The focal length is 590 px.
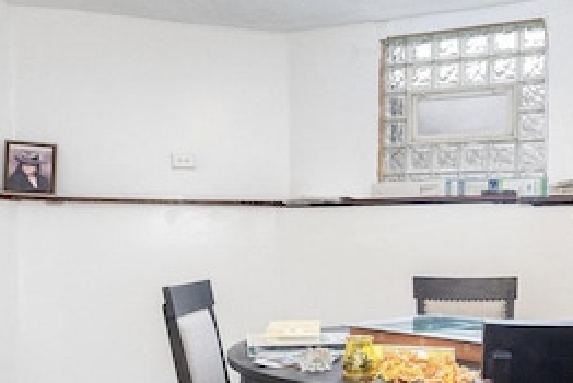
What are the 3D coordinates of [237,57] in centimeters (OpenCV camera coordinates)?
(-24, -73, 349)

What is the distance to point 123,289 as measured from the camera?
3195 mm

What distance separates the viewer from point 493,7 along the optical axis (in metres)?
3.00

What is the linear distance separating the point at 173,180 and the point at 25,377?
1.23 metres

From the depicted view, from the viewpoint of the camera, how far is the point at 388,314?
3.01 metres

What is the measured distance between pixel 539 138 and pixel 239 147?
1.63m

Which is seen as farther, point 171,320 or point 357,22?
point 357,22

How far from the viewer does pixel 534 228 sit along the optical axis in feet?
8.84

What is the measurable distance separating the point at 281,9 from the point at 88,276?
5.53ft

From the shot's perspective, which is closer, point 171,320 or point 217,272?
point 171,320

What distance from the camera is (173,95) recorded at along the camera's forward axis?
3414 mm

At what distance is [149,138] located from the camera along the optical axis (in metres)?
3.38

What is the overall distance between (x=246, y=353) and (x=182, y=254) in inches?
58.7

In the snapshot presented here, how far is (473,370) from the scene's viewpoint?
4.75 feet

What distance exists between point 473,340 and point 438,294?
84 centimetres

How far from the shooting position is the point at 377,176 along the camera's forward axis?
323cm

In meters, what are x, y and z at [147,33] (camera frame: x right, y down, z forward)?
(-0.71, -0.82, 3.41)

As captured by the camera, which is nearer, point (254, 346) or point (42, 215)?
point (254, 346)

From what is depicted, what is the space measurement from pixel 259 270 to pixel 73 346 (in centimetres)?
101

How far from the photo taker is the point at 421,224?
2.96 meters

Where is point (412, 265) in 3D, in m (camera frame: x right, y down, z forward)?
(0.66, 0.39, 2.96)
